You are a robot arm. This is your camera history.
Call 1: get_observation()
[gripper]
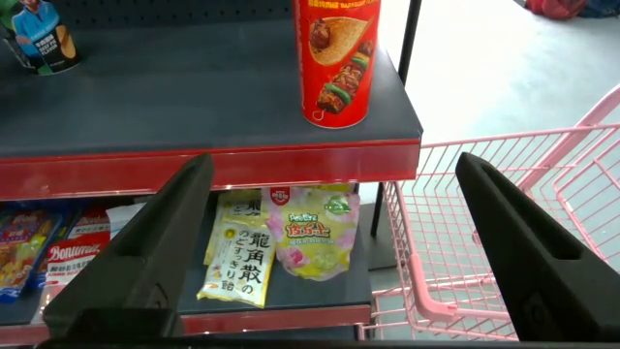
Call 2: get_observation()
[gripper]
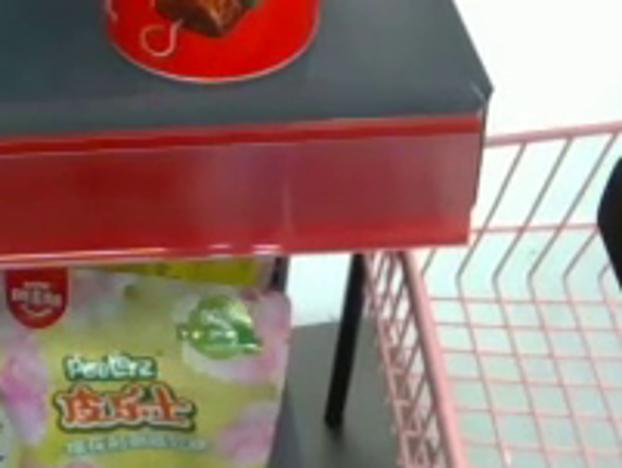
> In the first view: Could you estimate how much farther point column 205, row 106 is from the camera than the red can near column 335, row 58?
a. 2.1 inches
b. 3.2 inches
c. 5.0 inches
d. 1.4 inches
b. 3.2 inches
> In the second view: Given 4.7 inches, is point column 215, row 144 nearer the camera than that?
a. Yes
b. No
b. No
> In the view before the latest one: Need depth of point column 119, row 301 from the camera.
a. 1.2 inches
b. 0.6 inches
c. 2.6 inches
c. 2.6 inches
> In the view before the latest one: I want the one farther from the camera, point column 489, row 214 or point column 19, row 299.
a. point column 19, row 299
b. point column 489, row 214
a. point column 19, row 299
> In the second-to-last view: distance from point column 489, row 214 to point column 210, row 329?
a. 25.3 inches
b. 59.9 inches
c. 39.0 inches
a. 25.3 inches
